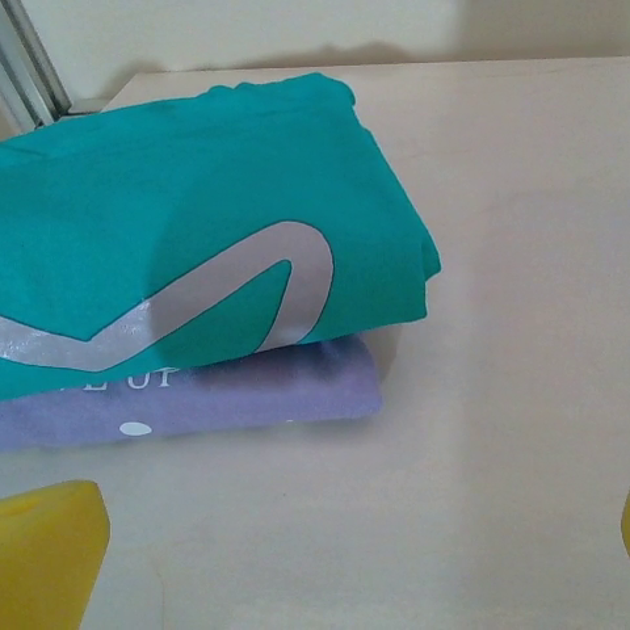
**Question:** what in-plane offset gets the end effector aligned with the inside-out t-shirt at (158, 236) in the wrist cam view
[mm]
**Answer:** 58 mm left, 29 mm up

**Question:** lateral offset of the lavender shirt at (196, 406) from the gripper fingers? [mm]
**Answer:** 54 mm left

